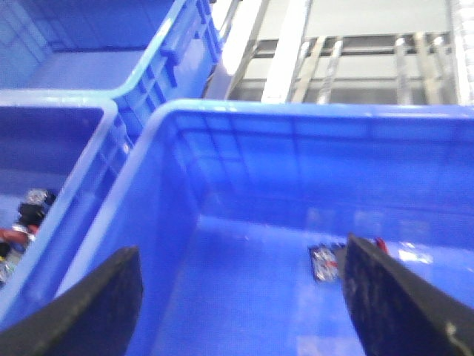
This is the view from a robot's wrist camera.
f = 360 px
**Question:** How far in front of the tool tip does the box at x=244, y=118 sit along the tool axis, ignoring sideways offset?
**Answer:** About 10.1 inches

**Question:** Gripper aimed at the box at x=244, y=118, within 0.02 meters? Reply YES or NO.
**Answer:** YES

